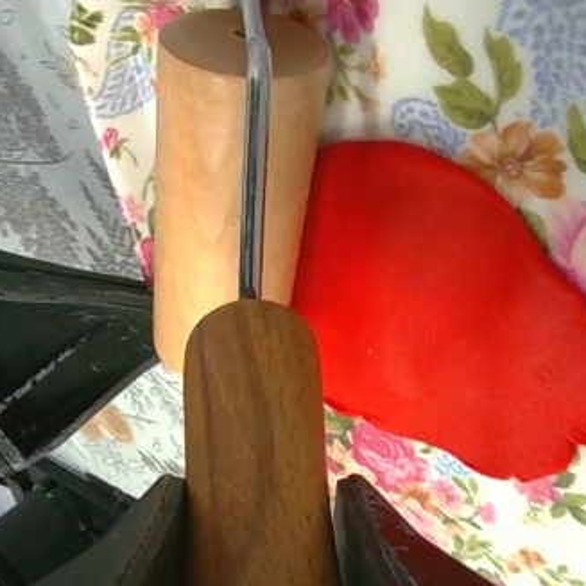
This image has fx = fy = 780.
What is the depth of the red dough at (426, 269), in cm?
22.0
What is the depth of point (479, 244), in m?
0.185
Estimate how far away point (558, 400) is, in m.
0.194
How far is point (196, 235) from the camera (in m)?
0.192
